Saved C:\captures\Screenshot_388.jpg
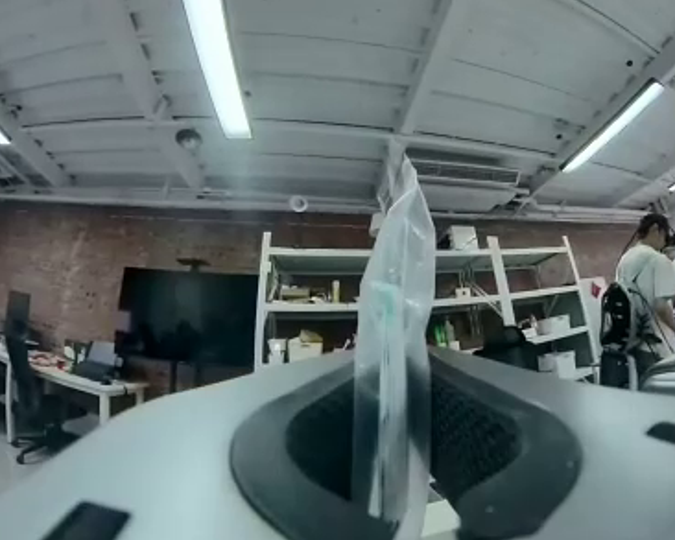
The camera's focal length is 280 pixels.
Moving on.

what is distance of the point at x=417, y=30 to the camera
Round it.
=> roughly 128 cm
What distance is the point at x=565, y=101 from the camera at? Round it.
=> roughly 160 cm
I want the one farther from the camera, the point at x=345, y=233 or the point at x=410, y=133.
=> the point at x=345, y=233
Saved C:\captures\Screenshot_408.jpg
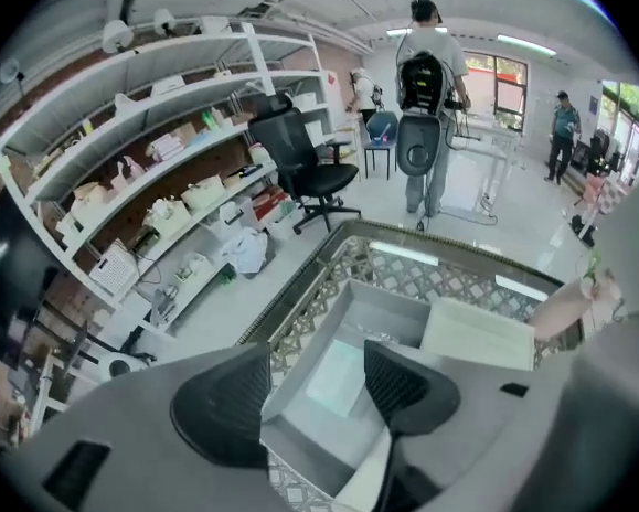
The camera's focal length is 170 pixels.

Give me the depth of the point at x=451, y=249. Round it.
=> roughly 31 cm
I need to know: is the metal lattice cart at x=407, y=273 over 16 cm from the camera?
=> yes
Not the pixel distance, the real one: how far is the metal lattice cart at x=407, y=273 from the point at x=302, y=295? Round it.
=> roughly 22 cm
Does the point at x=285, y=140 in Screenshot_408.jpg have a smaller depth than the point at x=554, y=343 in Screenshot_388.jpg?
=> yes
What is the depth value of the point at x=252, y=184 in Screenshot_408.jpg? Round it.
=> roughly 196 cm
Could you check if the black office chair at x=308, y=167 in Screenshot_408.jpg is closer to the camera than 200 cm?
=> yes
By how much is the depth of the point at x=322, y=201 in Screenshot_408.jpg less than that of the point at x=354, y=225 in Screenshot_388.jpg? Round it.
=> 152 cm
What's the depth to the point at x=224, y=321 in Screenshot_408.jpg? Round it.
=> roughly 111 cm
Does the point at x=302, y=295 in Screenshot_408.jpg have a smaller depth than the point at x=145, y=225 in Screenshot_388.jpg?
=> yes
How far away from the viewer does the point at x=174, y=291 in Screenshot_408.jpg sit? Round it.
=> roughly 112 cm
